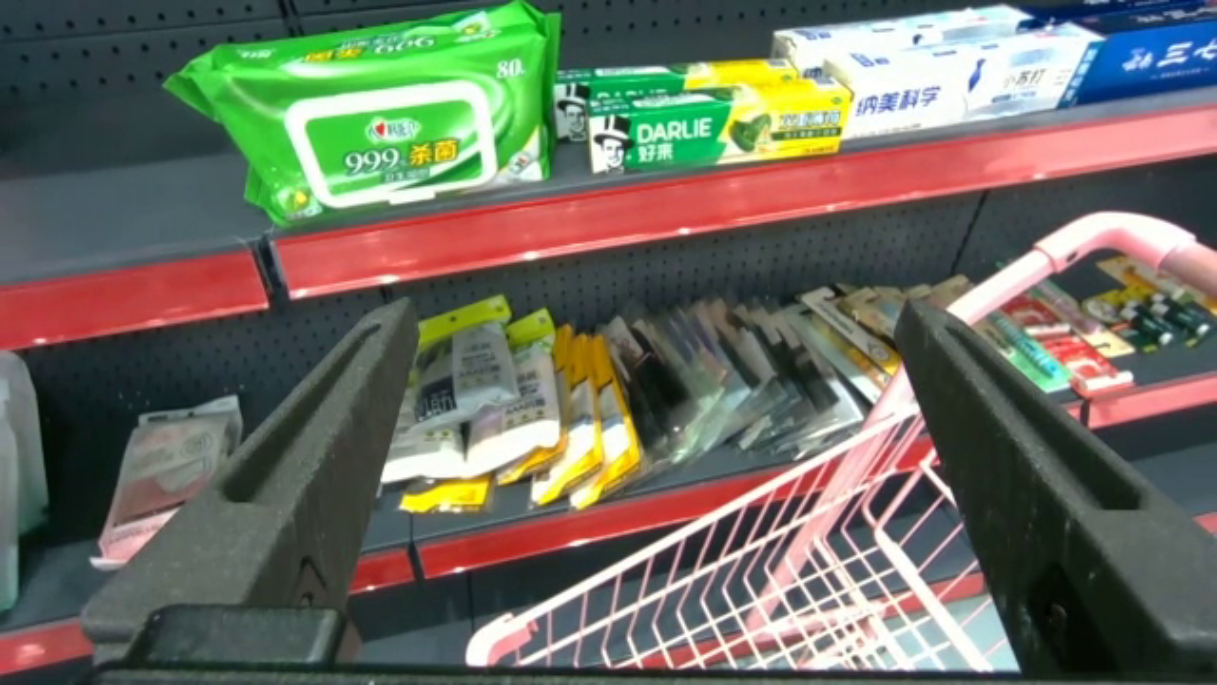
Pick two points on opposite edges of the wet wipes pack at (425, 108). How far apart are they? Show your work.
Physical span ~ 18.7 cm
Edge pixels: (232, 138), (551, 89)
Apparent span = sqrt((551 - 232)**2 + (138 - 89)**2) = 323 px
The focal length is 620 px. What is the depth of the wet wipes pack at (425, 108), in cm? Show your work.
Depth = focal length * physical span / apparent span = 620 * 18.7 / 323 = 35.9 cm
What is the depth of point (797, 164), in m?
0.444
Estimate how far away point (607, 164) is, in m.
0.427
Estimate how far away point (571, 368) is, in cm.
79.5
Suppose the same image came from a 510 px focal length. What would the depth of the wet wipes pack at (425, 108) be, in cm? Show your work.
Depth = focal length * physical span / apparent span = 510 * 18.7 / 323 = 29.5 cm
